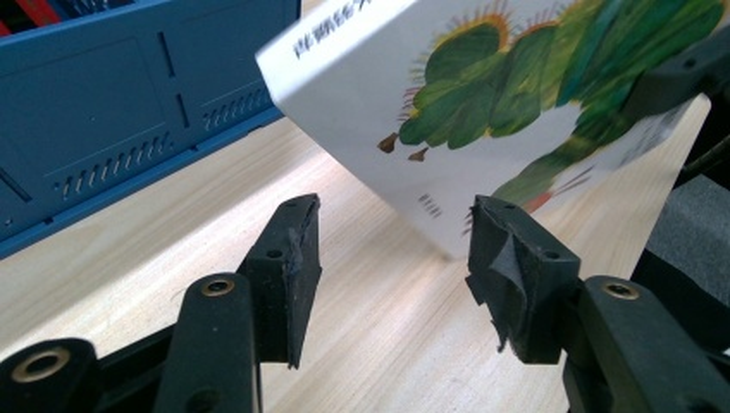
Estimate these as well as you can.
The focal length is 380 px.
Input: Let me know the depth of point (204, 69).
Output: 20.0 cm
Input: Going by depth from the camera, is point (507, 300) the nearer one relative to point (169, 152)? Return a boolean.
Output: true
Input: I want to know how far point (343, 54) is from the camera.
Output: 9.9 cm
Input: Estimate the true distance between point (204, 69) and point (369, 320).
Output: 16.0 cm
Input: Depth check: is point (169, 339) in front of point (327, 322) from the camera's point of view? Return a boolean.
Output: true
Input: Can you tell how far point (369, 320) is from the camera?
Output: 19.6 cm
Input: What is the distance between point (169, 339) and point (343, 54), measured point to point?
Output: 7.8 cm
